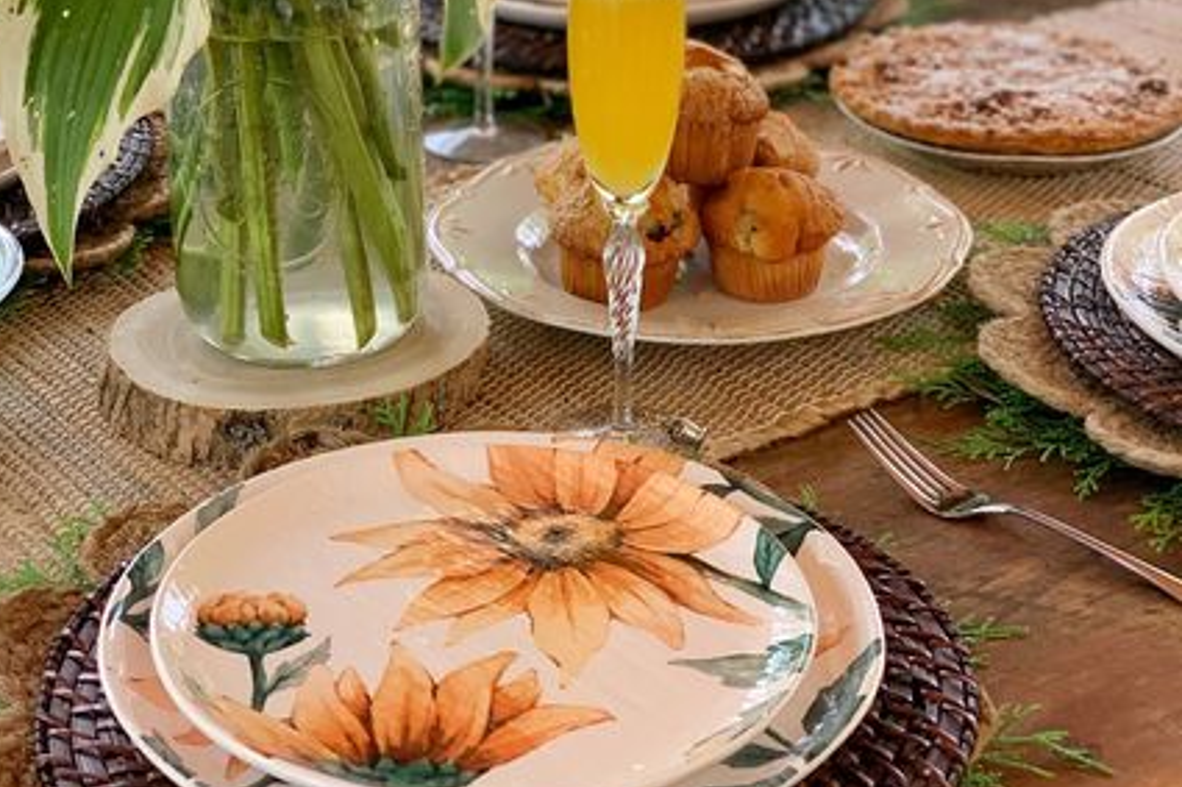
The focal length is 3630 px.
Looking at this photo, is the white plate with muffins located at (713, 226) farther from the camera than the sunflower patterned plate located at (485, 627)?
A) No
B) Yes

B

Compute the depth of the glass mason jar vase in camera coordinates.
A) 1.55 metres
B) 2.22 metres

A

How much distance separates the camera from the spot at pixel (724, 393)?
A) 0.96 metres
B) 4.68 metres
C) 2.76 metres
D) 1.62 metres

D

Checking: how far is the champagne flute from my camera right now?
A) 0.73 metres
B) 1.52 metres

B

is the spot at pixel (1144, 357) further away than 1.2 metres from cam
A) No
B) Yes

B

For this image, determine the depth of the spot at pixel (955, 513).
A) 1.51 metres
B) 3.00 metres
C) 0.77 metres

A

